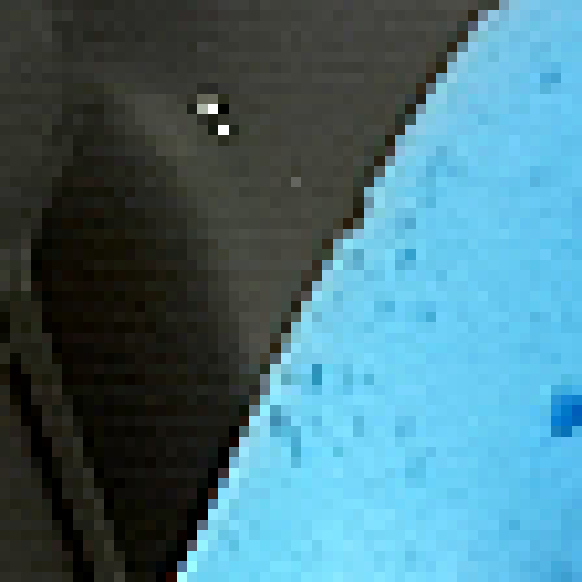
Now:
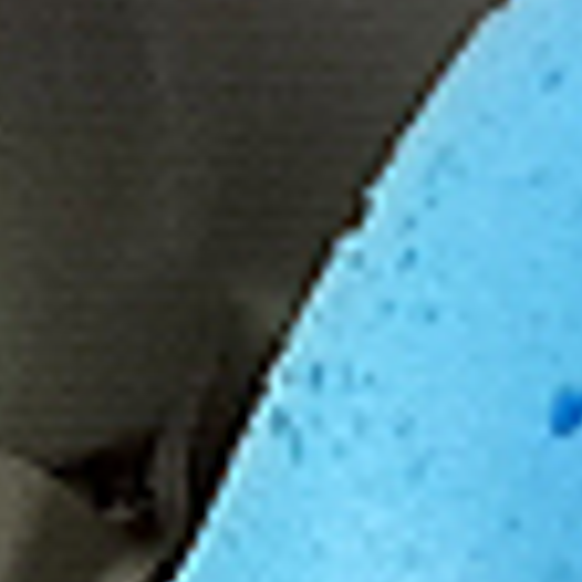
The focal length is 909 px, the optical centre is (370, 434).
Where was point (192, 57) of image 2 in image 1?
out of view
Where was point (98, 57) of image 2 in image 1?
out of view
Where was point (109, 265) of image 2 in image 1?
out of view
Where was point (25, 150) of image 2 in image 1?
out of view
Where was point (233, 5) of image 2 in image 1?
out of view
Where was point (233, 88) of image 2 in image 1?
out of view
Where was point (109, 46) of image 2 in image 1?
out of view
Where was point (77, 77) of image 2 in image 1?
out of view
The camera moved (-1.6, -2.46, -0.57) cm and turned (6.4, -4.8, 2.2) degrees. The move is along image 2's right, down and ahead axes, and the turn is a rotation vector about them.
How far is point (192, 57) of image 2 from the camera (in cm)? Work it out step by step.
Same point in image 1: out of view, so can't triangulate
Estimated depth ~ 26.7 cm
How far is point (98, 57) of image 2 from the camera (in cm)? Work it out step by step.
Same point in image 1: out of view, so can't triangulate
Estimated depth ~ 32.2 cm
